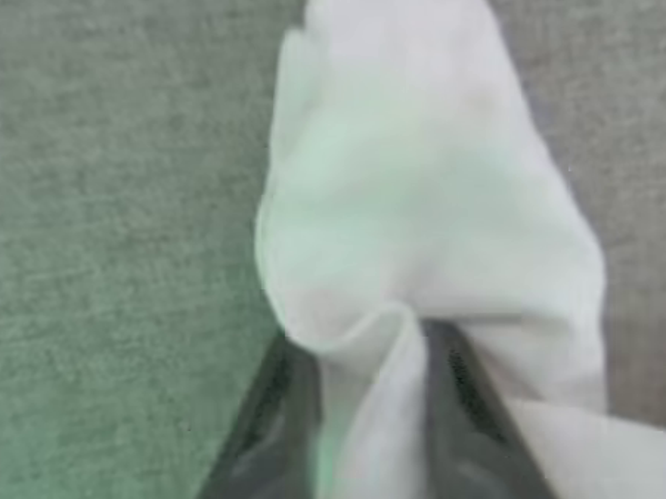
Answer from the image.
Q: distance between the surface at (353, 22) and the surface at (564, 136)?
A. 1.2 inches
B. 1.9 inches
A
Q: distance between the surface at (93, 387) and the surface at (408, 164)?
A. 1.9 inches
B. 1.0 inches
A
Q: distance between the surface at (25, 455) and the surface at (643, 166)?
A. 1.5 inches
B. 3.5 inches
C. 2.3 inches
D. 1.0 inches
B
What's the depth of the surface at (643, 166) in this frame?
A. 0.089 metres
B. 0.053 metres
A
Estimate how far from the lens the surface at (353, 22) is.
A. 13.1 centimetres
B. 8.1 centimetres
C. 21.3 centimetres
B
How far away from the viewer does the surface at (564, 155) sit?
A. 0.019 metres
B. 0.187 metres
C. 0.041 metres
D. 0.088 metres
D
